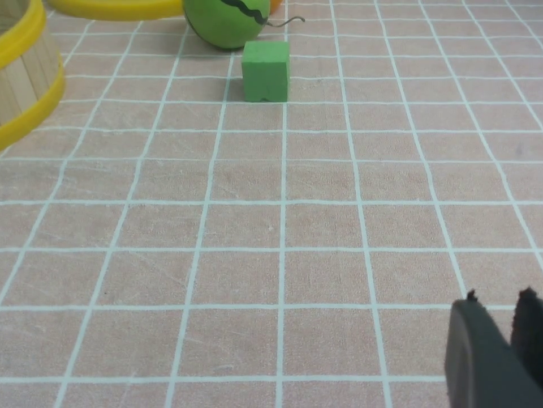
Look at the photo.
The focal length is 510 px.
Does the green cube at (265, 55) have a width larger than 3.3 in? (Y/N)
N
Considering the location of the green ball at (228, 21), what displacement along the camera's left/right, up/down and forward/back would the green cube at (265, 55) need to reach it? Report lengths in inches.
left: 1.3; up: 1.6; forward: 1.7
